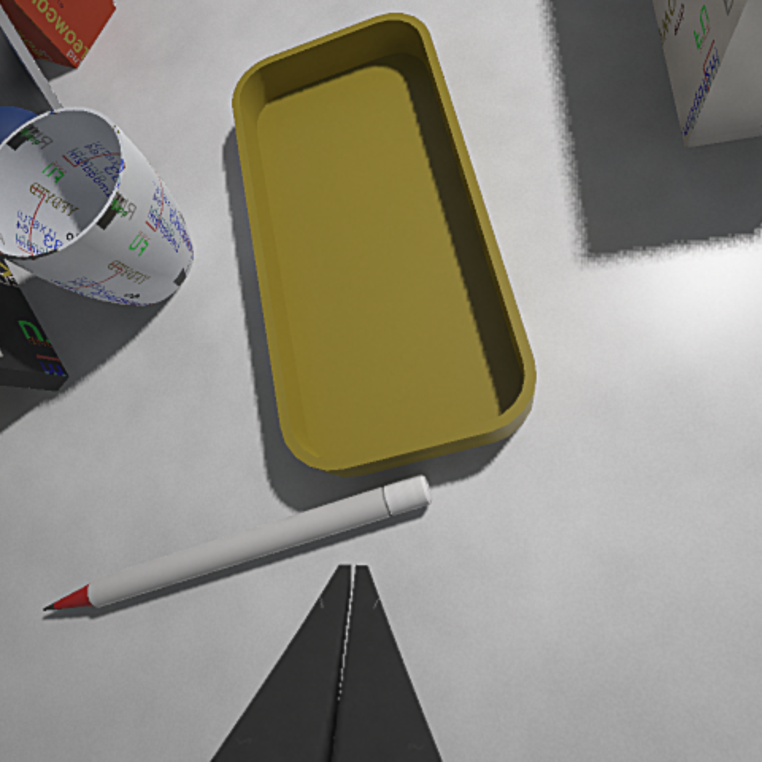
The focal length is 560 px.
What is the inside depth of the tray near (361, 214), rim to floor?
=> Around 1.6 cm
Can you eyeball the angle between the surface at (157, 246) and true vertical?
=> Around 8 deg
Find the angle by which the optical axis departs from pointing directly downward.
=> Around 21 deg
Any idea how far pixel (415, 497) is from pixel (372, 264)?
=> Around 8.8 cm
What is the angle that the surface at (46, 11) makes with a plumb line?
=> Around 0 deg
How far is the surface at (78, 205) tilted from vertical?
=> Around 10 deg
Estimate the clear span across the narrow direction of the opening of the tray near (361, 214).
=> Around 7.6 cm
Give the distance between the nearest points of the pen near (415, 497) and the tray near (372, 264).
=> Around 0.5 cm
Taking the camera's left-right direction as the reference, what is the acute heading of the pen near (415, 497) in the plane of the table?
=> Around 16 deg
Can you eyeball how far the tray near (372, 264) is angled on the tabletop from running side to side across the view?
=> Around 78 deg
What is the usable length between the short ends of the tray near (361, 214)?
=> Around 16.7 cm
